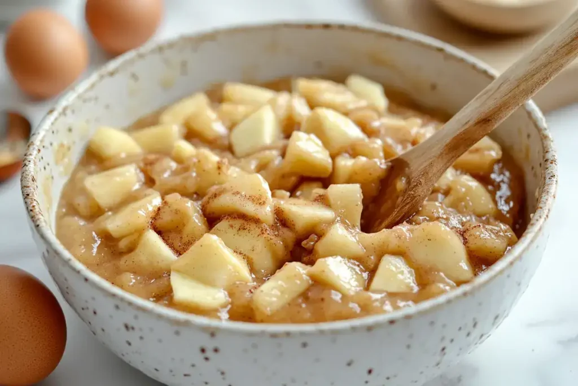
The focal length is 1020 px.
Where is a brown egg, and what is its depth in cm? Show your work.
Pixel: (44, 53)
Endpoints: (30, 11), (58, 92)
Size in pixels = sqrt((58 - 30)^2 + (92 - 11)^2) = 86 px
Actual size ≈ 4.6 cm
Depth = focal length * actual size / size in pixels = 1020 * 4.6 / 86 = 54.6 cm
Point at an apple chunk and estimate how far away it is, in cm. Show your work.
Pixel: (254, 243)
Endpoints: (219, 222), (284, 261)
Size in pixels = sqrt((284 - 219)^2 + (261 - 222)^2) = 76 px
Actual size ≈ 2.9 cm
Depth = focal length * actual size / size in pixels = 1020 * 2.9 / 76 = 38.9 cm
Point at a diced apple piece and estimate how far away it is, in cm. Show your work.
Pixel: (213, 263)
Endpoints: (180, 256), (250, 272)
Size in pixels = sqrt((250 - 180)^2 + (272 - 256)^2) = 72 px
Actual size ≈ 2.6 cm
Depth = focal length * actual size / size in pixels = 1020 * 2.6 / 72 = 36.8 cm
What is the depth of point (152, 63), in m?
0.477
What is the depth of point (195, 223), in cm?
39.4
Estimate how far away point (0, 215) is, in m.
0.492
